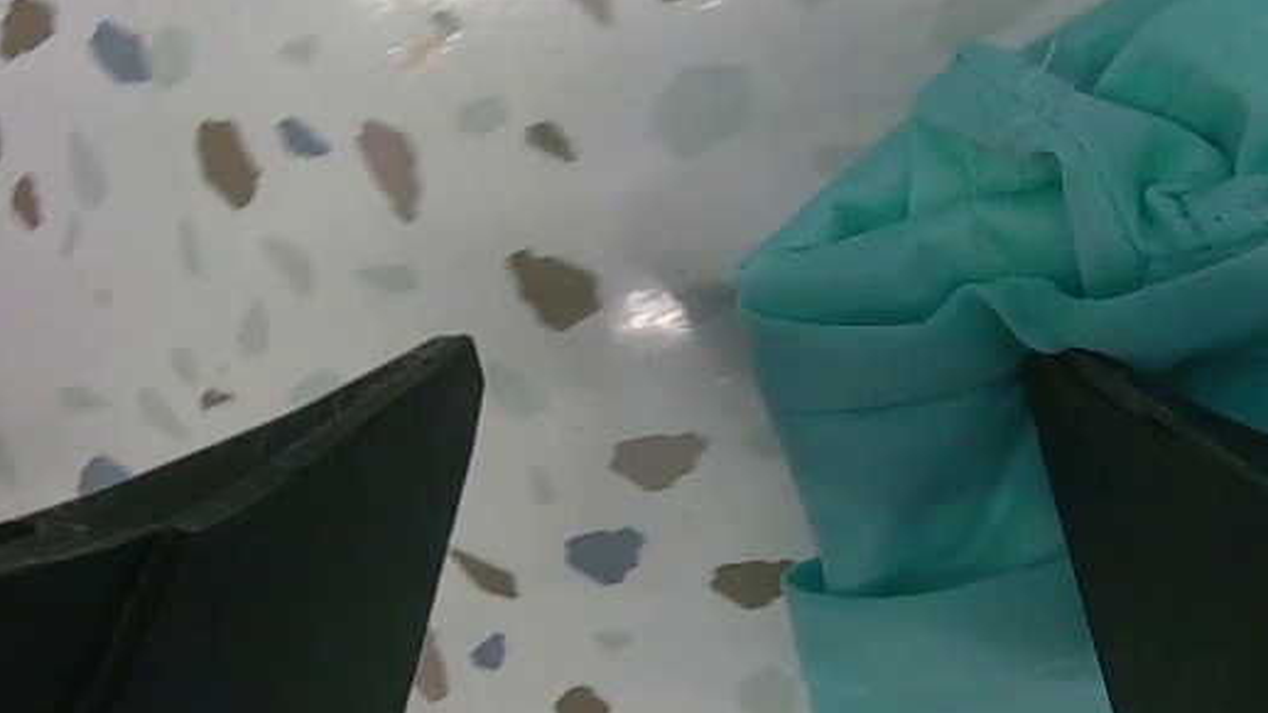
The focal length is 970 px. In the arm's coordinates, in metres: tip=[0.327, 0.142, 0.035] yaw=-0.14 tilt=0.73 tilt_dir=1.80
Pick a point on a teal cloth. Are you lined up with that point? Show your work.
Teal cloth: at (1244, 187)
Going straight down, the gripper lands at: (760, 352)
Error right in the image ~ 0.068 m
Error up in the image ~ 0.030 m
Image right, in the arm's axes = (cos(yaw), sin(yaw)) = (cos(-0.14), sin(-0.14)) = (0.990, -0.140)
Image up, in the arm's axes = (-sin(yaw), cos(yaw)) = (0.140, 0.990)
Move = error right * image right + error up * image up = 0.068 * (0.990, -0.140) + 0.030 * (0.140, 0.990) = (0.072, 0.020) m
Target = tip + move = (0.327, 0.142) + (0.072, 0.020) = (0.399, 0.162) m
Distance to move = sqrt(0.072**2 + 0.020**2) = 0.075 m
Lined up (within 0.02 m)? 0.075 >= 0.02, so no
